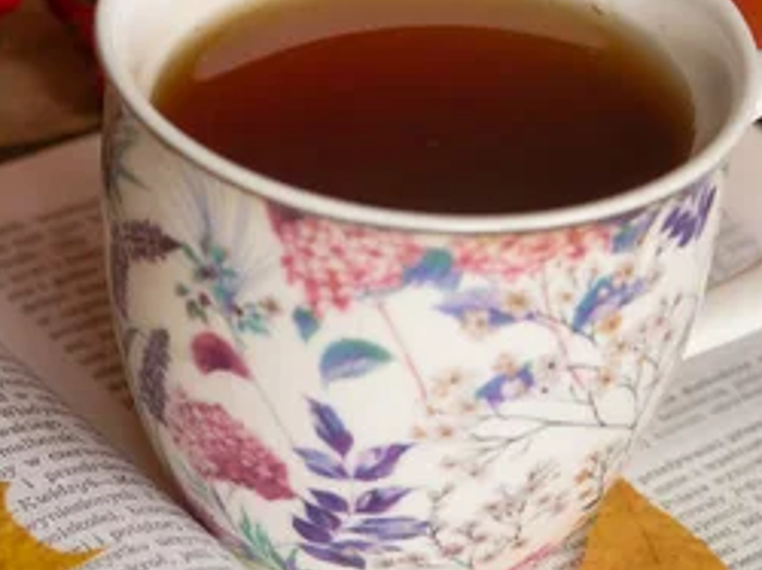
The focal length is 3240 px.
**Question:** What's the straight distance from the mug rim @ (425, 217) over to the floral patterned mug @ (428, 318)?
**Answer:** 0.017 metres.

**Question:** what depth is the mug rim at
**Answer:** 0.431 metres.

